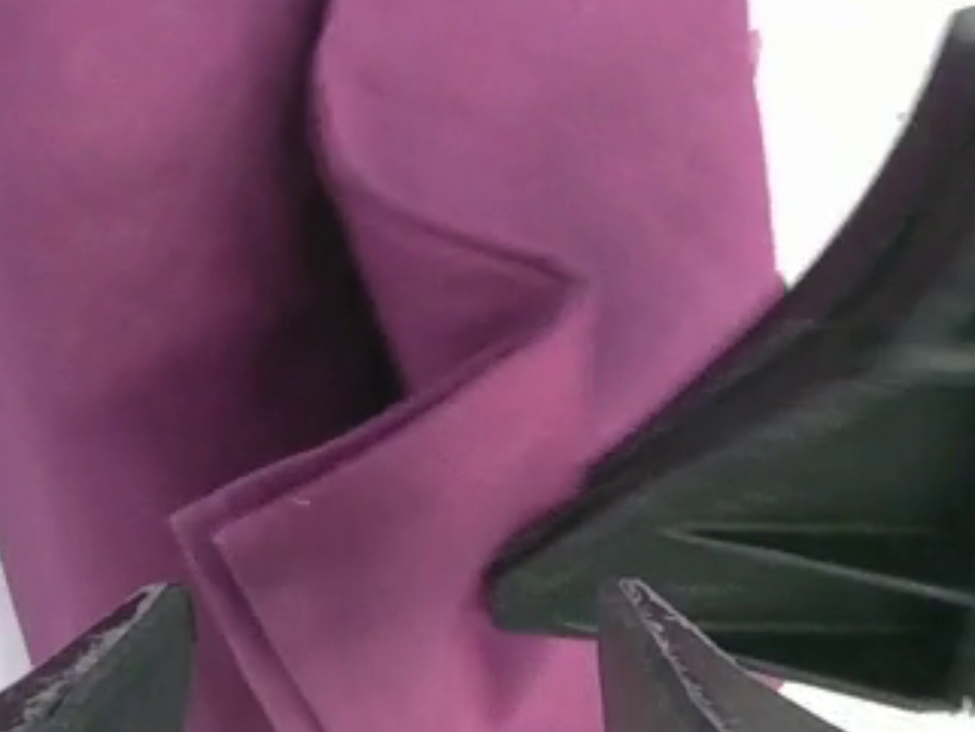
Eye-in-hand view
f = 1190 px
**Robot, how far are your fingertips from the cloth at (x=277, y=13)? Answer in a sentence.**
From the fingertips, the distance to the cloth at (x=277, y=13) comes to 134 millimetres.

